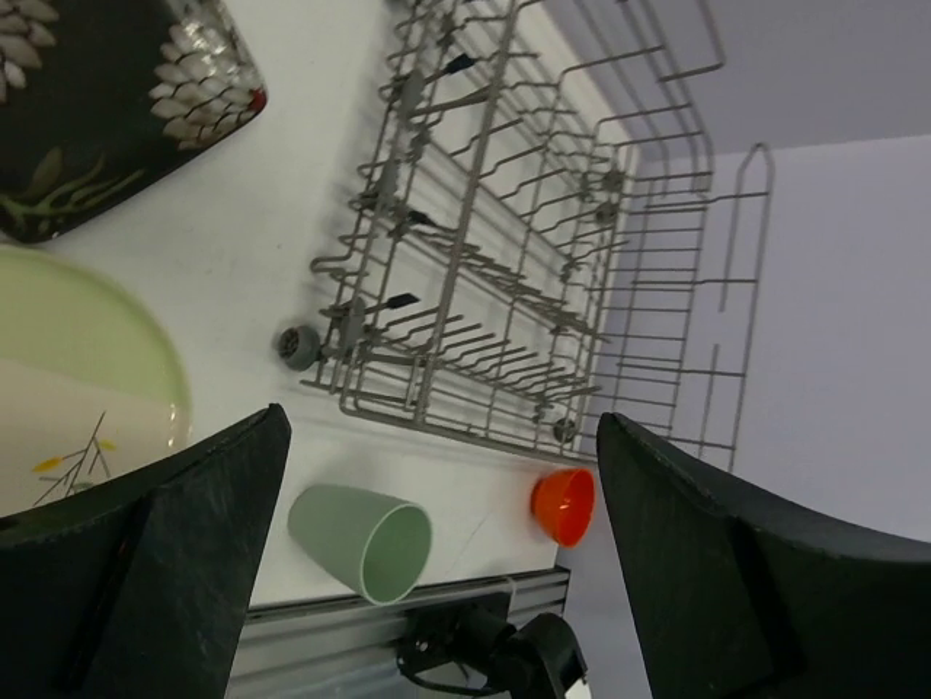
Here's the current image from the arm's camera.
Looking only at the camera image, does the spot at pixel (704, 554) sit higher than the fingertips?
No.
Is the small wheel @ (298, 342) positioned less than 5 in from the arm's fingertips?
No.
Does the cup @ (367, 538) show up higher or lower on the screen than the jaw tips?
Lower.
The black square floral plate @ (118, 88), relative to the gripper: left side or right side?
left
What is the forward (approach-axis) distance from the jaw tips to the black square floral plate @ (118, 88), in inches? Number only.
9.9
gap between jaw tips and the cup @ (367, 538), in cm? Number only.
28.7
